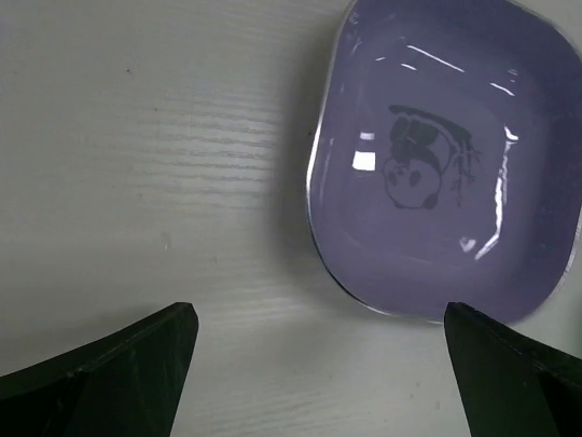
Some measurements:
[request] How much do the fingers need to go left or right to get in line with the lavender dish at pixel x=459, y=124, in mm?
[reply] right by 69 millimeters
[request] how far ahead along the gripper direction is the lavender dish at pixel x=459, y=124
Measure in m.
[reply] approx. 0.107 meters
